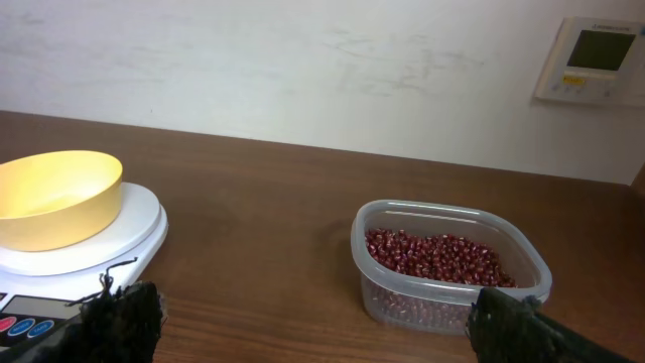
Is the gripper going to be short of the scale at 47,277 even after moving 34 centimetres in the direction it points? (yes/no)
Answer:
no
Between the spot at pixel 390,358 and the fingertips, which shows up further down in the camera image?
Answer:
the spot at pixel 390,358
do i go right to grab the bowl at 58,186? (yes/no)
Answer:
no
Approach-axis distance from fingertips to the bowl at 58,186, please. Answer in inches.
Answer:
9 inches
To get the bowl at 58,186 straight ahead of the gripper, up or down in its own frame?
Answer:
down
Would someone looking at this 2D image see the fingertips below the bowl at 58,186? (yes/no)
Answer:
yes
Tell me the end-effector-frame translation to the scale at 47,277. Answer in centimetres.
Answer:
left: 23 centimetres, down: 12 centimetres, forward: 14 centimetres
